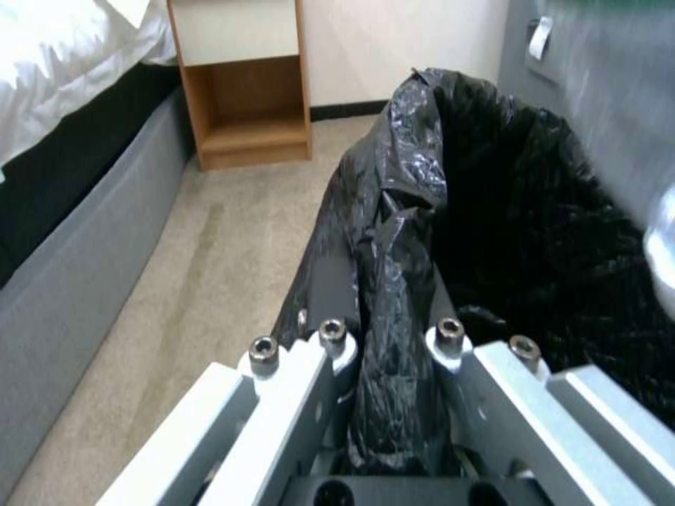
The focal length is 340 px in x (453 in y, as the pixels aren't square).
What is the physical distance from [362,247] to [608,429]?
70mm

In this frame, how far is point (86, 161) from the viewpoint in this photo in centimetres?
74.2

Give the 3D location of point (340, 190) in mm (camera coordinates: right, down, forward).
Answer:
(2, -18, 141)

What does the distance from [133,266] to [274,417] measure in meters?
0.895

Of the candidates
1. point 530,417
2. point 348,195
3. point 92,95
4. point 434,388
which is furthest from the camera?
point 92,95

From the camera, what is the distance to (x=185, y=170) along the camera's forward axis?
124.3 centimetres

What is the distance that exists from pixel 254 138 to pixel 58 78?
0.670 meters

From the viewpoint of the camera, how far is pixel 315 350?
0.088 m

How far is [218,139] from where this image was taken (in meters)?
1.247

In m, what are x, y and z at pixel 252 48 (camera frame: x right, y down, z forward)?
(-0.264, -0.477, 1.079)

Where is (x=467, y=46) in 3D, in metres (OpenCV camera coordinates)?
(0.552, -0.635, 1.413)

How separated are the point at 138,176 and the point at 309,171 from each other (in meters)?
0.529

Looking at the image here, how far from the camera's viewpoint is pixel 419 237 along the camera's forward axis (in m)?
0.105

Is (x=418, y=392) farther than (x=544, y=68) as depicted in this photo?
No

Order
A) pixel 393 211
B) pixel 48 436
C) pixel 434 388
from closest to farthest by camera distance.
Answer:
pixel 434 388
pixel 393 211
pixel 48 436

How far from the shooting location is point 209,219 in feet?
3.343

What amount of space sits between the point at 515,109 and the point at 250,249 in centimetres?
81.4

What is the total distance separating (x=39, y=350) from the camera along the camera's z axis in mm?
558

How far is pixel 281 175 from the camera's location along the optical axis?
1184 mm

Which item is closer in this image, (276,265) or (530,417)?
(530,417)

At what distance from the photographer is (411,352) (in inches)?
3.45

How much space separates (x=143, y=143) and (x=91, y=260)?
0.349 m

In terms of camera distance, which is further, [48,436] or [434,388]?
[48,436]
